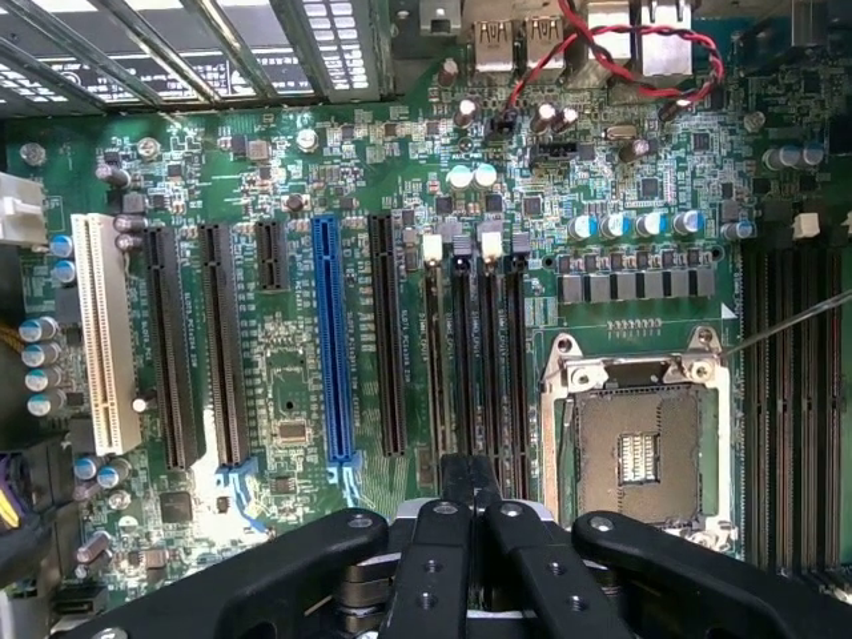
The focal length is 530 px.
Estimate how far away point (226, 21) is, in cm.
13.5
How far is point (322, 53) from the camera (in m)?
0.154
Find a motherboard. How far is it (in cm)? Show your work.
Position in the image: (290, 305)
Opposite edges: (25, 351), (747, 296)
Size in the image = √((747 − 25)² + (351 − 296)²) = 724 px
Real size ≈ 27.5 cm
Distance = focal length × real size ÷ size in the image = 530 × 27.5 ÷ 724 = 20.1 cm
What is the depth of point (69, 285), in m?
0.194
